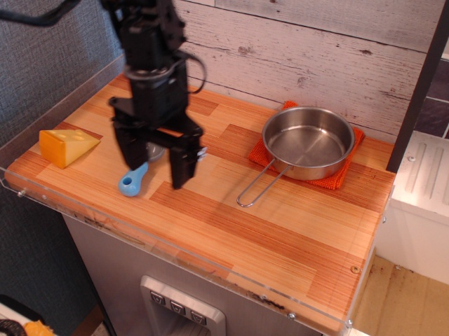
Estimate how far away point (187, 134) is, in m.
0.367
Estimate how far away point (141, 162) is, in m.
0.426
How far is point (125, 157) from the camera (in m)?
0.408
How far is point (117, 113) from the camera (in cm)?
39.8
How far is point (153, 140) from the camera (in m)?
0.385
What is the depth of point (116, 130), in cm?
39.2
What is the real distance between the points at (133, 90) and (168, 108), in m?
0.033
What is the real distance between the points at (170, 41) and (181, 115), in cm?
6.8
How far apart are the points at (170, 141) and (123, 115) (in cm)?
5.7
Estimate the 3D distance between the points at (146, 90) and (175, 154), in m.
0.058
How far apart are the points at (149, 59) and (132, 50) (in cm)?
1.4
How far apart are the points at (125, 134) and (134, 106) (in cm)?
3.8
